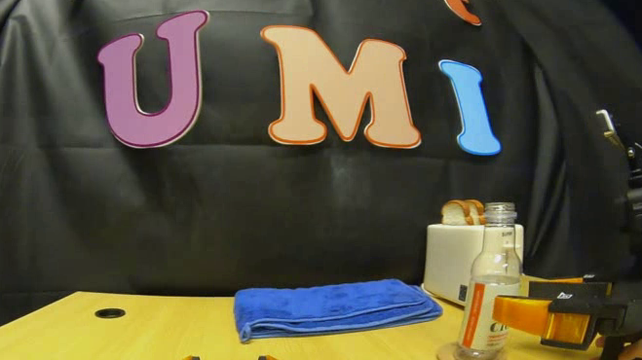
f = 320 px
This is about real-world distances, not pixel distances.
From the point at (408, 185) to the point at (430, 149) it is 5 inches.
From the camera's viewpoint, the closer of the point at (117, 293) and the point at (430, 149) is the point at (117, 293).
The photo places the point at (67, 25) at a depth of 21 inches.
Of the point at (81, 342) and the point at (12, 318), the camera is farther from the point at (12, 318).
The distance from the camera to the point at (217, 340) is 14 inches.
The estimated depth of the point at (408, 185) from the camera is 27 inches.
